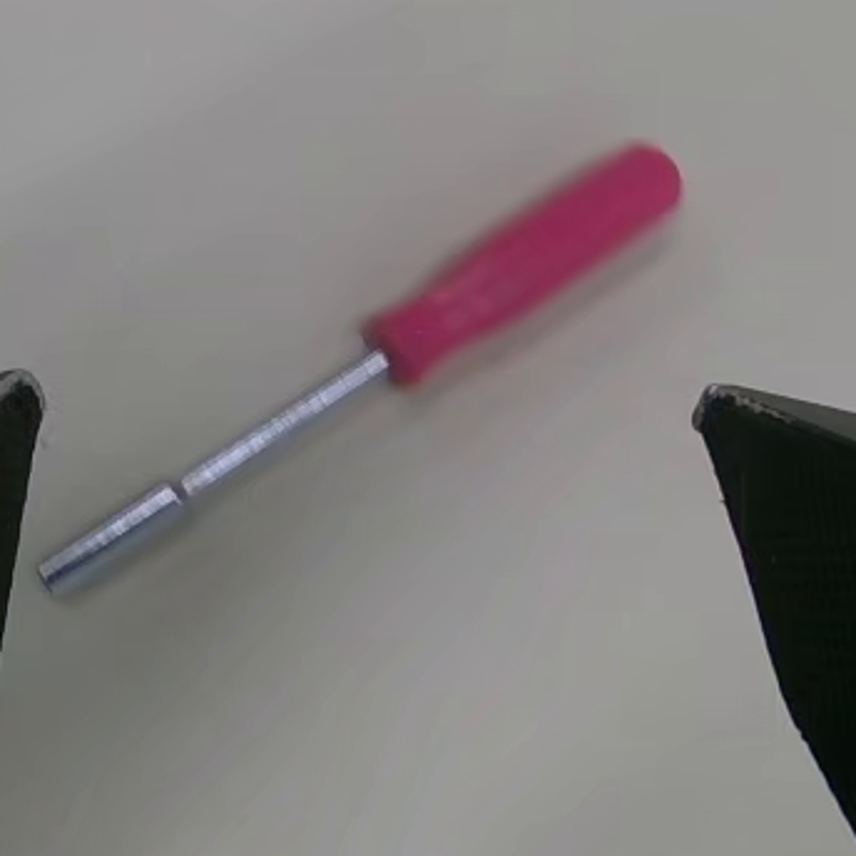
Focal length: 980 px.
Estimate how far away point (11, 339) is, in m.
0.21
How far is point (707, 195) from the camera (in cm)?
24.4
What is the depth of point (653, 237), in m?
0.24
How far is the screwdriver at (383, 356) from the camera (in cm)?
22.1
